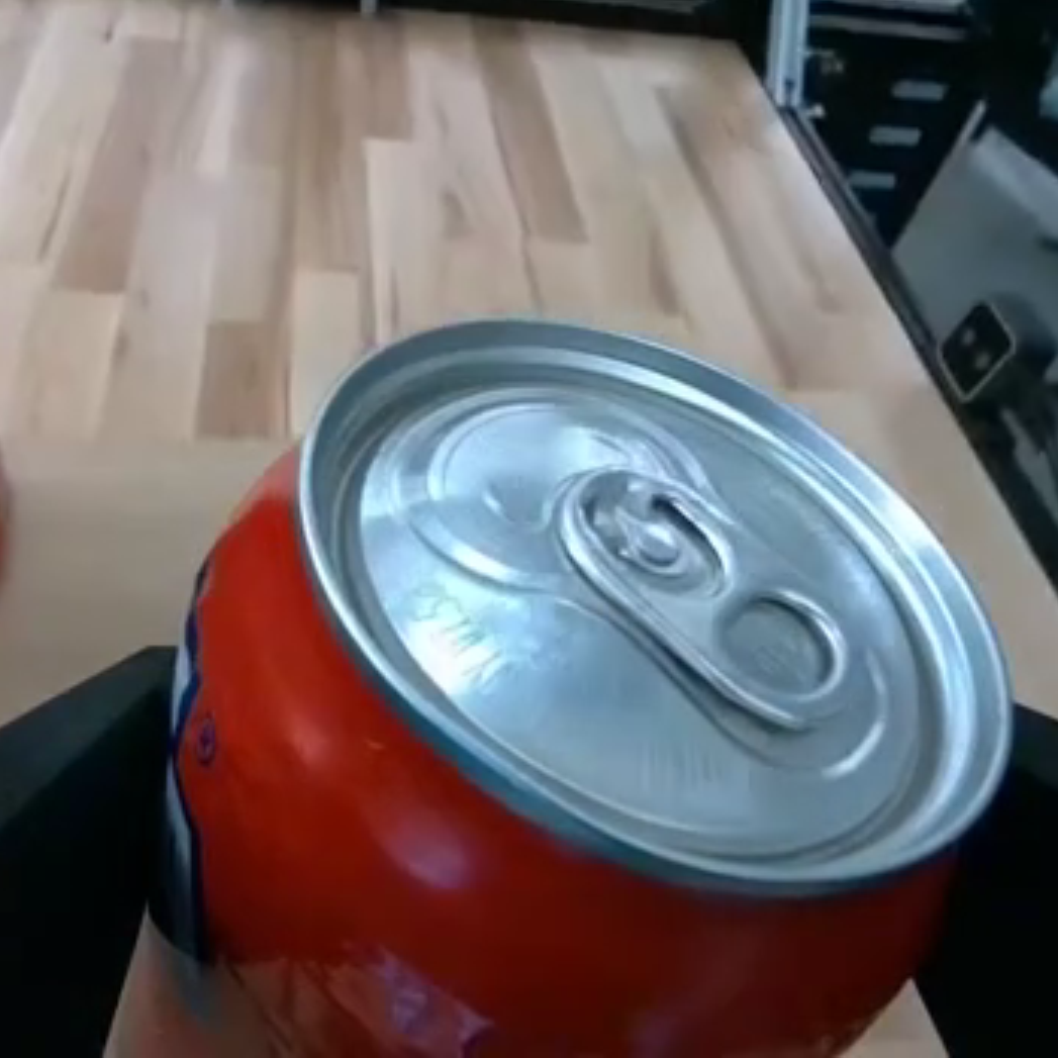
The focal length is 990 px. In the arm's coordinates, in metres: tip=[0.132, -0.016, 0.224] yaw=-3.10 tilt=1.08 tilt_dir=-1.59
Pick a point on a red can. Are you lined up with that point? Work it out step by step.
Red can: at (577, 723)
Going straight down, the gripper lands at: (506, 691)
Error right in the image ≈ -0.002 m
Error up in the image ≈ -0.023 m
Image right, in the arm's axes = (cos(yaw), sin(yaw)) = (cos(-3.10), sin(-3.10)) = (-0.999, -0.042)
Image up, in the arm's axes = (-sin(yaw), cos(yaw)) = (0.042, -0.999)
Move = error right × image right + error up × image up = -0.002 × (-0.999, -0.042) + (-0.023) × (0.042, -0.999) = (0.001, 0.023) m
New position = tip + move = (0.132, -0.016) + (0.001, 0.023) = (0.133, 0.007) m
Length of the move = √(0.001² + 0.023²) = 0.023 m
Lined up (within 0.02 m)? 0.023 ≥ 0.02, so no
